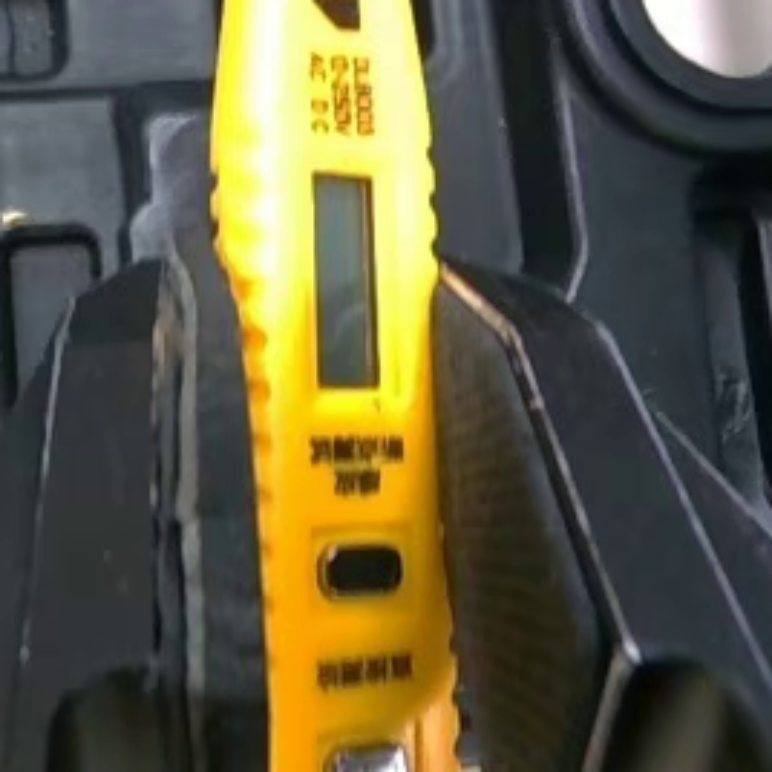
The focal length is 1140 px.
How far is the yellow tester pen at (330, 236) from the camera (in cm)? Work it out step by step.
Real size ≈ 1.8 cm
Opposite edges: (216, 243), (432, 230)
Size in the image = √((432 - 216)² + (243 - 230)²) = 216 px
Depth = focal length × real size / size in the image = 1140 × 1.8 / 216 = 9.5 cm
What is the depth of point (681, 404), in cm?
13.3
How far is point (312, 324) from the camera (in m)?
0.087
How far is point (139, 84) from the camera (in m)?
0.137
